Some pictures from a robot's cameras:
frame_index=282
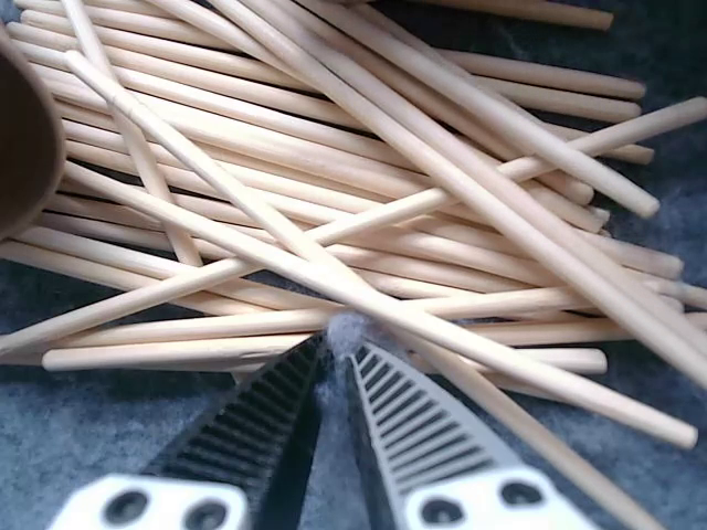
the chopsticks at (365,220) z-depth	12.4 cm
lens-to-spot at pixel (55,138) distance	12.4 cm
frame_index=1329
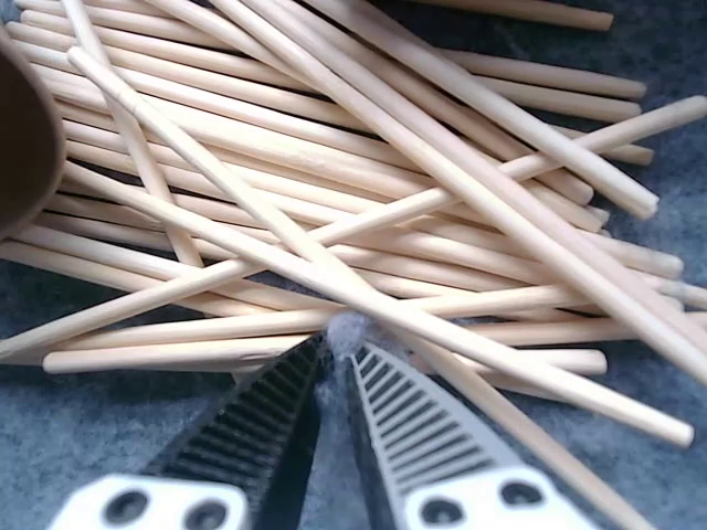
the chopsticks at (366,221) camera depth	12.4 cm
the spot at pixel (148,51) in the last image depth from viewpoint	14.9 cm
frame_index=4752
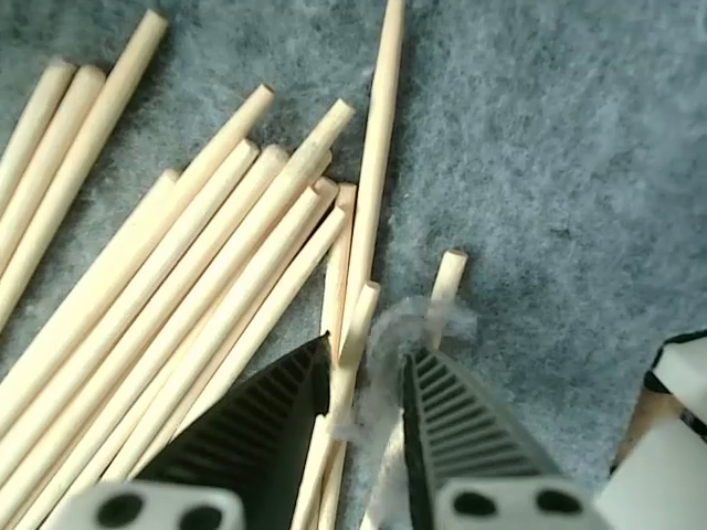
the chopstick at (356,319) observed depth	12.8 cm
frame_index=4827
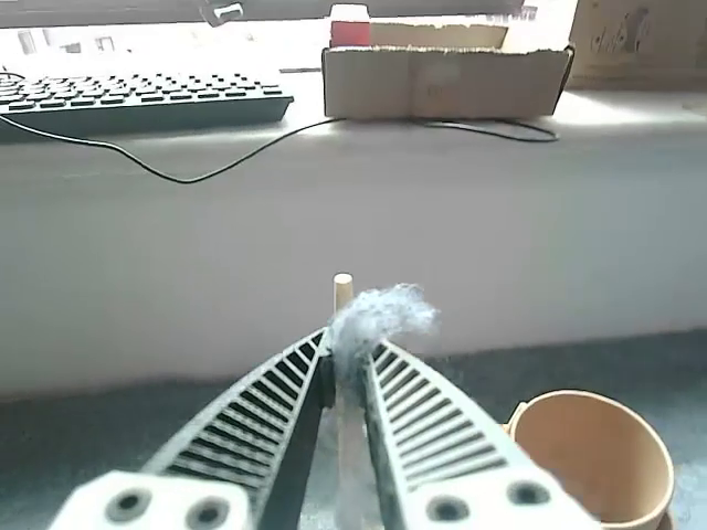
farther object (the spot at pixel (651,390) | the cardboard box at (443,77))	the spot at pixel (651,390)
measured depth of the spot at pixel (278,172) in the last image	42.5 cm
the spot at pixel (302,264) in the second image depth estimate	11.6 cm
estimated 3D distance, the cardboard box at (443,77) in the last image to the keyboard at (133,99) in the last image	23.1 cm
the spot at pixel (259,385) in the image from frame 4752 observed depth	10.7 cm
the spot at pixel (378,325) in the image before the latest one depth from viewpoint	12.9 cm
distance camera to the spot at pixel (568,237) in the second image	11.0 cm
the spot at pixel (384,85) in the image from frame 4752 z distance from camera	10.7 cm
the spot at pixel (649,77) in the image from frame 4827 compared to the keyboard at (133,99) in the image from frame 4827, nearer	the keyboard at (133,99) in the image from frame 4827
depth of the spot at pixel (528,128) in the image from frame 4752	11.3 cm
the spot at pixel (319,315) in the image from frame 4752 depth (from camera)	13.5 cm
